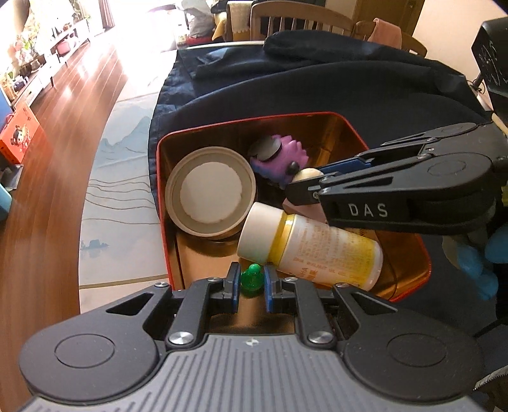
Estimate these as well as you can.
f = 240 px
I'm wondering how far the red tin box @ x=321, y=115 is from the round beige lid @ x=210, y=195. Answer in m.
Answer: 0.13m.
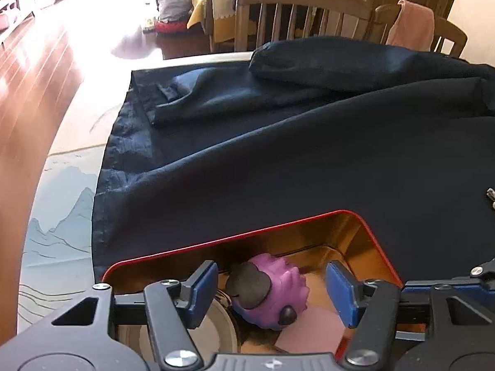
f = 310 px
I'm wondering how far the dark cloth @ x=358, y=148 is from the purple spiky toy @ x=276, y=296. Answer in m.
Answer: 0.22m.
